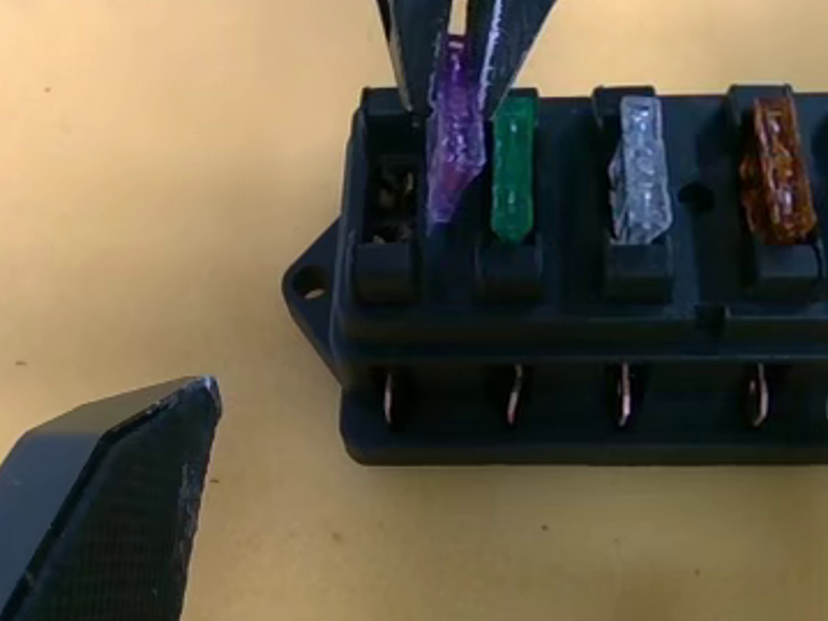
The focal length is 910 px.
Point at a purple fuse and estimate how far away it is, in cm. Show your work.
Position in the image: (455, 128)
Endpoints: (456, 35), (456, 213)
Apparent span = 213 - 35 = 178 px
Real span ≈ 2.1 cm
Depth = focal length × real span / apparent span = 910 × 2.1 / 178 = 10.7 cm
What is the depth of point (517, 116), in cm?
11.3
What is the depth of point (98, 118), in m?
0.161
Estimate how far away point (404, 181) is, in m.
0.120
